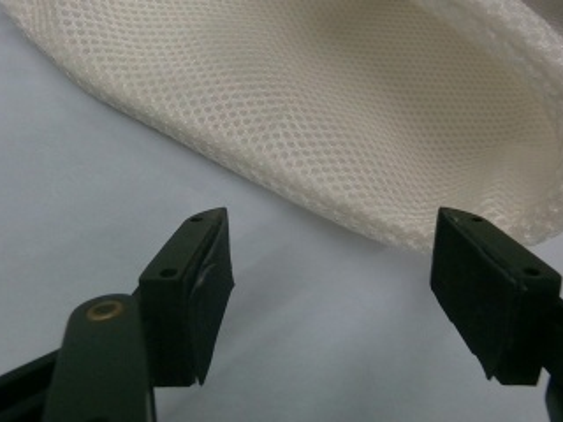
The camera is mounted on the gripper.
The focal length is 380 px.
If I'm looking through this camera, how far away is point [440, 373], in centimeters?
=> 14.2
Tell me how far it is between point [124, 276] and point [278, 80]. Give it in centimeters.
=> 10.5
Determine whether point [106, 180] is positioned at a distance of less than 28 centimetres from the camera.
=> yep
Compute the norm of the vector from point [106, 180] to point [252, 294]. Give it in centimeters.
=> 7.2
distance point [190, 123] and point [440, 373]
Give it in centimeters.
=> 13.7
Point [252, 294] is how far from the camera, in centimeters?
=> 14.3
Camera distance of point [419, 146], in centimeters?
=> 17.4
